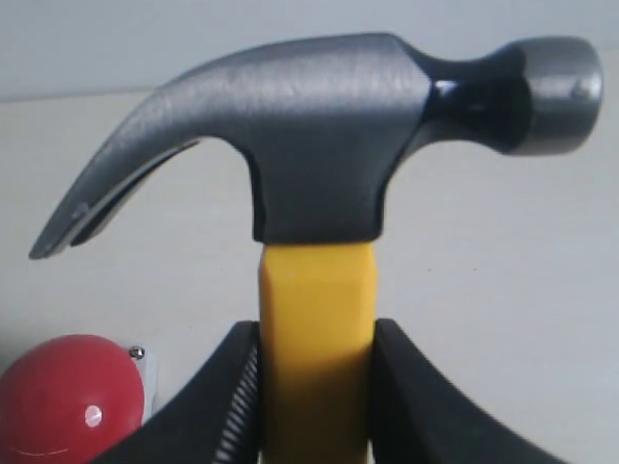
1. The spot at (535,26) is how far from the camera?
~16.6 in.
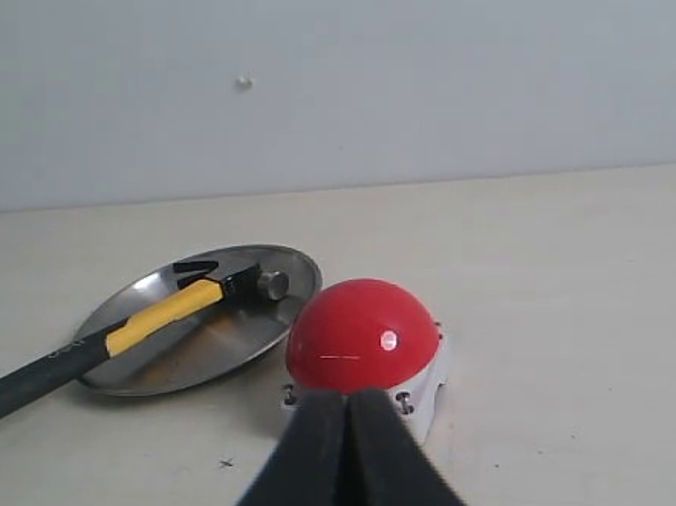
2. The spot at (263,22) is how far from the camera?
~28.3 in.
